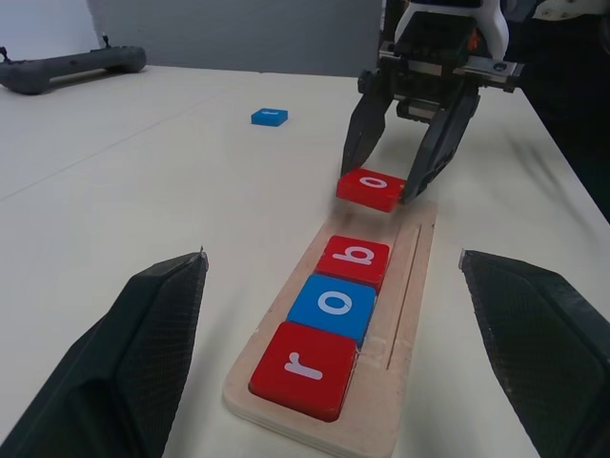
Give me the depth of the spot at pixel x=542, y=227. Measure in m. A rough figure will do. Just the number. 0.25
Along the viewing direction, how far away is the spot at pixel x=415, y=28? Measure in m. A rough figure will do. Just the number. 0.22
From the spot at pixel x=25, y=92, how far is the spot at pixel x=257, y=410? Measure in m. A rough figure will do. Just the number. 0.61
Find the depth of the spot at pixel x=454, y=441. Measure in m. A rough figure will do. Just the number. 0.13
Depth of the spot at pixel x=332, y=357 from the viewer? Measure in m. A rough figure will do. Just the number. 0.14
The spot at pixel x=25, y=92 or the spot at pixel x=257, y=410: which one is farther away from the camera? spot at pixel x=25, y=92
